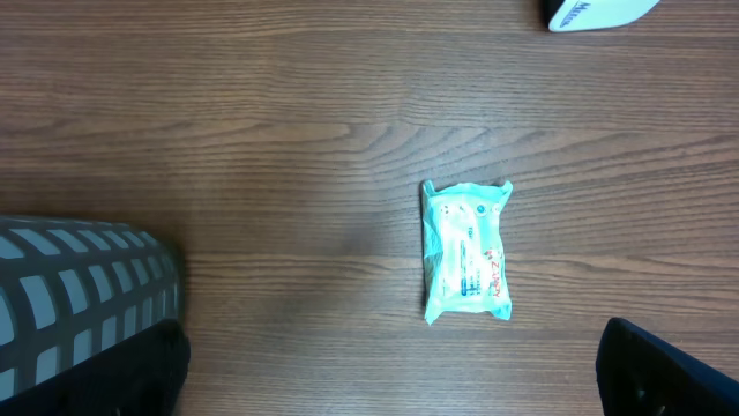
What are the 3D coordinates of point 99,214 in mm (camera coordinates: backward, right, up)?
(-347, -253, -5)

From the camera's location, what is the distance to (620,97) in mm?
357

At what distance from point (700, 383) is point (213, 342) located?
36.8 cm

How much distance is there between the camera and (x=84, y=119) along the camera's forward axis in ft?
1.13

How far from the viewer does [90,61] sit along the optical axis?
0.34 metres

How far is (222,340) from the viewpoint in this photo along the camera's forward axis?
35.3cm

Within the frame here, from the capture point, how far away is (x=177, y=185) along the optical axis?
1.143 feet

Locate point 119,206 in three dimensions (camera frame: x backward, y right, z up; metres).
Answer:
(-0.348, -0.234, 0.003)

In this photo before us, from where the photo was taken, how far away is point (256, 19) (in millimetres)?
347

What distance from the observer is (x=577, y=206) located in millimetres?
358

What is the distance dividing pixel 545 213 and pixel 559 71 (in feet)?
0.45

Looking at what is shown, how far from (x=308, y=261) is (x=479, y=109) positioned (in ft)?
0.71

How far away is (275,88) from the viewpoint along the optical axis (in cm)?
34.9

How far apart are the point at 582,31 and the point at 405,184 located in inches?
8.79

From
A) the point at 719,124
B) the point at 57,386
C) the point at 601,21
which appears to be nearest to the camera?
the point at 57,386

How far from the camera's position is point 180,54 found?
1.136 ft

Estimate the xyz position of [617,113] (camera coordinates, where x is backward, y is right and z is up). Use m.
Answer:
(-0.357, 0.237, 0.091)

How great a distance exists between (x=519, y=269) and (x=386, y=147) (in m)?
0.17

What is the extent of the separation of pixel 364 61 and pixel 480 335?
0.925 ft

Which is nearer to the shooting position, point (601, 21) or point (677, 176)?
point (601, 21)

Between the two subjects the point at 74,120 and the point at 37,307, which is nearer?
the point at 37,307

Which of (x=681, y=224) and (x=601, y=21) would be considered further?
(x=681, y=224)

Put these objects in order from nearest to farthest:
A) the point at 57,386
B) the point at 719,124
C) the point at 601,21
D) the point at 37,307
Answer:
the point at 57,386 < the point at 37,307 < the point at 601,21 < the point at 719,124
